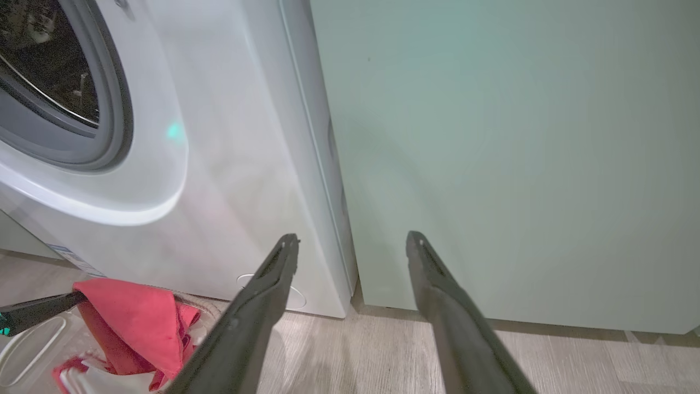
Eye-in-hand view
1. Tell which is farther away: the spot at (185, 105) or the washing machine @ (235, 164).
The washing machine @ (235, 164)
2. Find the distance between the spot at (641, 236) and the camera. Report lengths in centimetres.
21.2 centimeters
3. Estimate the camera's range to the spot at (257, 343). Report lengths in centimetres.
6.5 centimeters
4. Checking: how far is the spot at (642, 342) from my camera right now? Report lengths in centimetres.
37.8 centimeters
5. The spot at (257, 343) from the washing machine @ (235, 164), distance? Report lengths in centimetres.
19.9 centimeters
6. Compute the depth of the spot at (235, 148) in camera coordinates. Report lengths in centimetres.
22.1 centimeters
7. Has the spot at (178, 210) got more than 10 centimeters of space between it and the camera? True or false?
True
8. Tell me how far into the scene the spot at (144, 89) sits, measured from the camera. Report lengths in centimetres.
22.1 centimeters
